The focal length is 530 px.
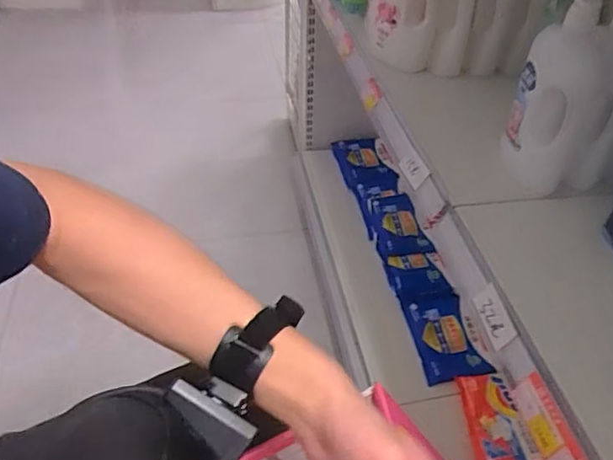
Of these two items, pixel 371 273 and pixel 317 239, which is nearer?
pixel 371 273

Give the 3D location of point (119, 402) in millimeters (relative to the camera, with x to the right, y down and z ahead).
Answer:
(-183, 171, 545)

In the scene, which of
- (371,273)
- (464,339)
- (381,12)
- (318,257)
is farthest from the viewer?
(318,257)

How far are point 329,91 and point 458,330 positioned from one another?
2.634 feet

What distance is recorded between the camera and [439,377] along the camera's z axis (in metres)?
1.050

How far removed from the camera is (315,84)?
156.5 cm

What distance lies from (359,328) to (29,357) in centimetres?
75.8

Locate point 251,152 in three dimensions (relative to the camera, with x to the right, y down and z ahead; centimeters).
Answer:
(-20.3, -29.6, 205.9)

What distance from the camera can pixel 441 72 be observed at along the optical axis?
97.1cm

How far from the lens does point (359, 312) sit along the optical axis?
1.229 metres

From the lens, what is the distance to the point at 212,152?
85.35 inches

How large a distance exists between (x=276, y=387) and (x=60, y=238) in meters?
0.179

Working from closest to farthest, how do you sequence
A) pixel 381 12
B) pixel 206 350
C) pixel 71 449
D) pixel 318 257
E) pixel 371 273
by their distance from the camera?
1. pixel 206 350
2. pixel 71 449
3. pixel 381 12
4. pixel 371 273
5. pixel 318 257

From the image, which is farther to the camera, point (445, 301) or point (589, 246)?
point (445, 301)

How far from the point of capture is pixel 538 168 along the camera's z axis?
0.660 m

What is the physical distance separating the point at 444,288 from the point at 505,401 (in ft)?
0.944

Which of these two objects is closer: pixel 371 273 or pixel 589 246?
pixel 589 246

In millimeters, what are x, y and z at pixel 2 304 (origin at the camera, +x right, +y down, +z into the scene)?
(-664, 167, 1255)

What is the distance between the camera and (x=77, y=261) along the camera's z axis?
38.4 centimetres

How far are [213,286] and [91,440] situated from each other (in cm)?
23.7

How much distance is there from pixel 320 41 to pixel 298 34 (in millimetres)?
342

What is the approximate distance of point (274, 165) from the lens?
1.886 metres

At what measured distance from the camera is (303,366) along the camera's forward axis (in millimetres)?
368
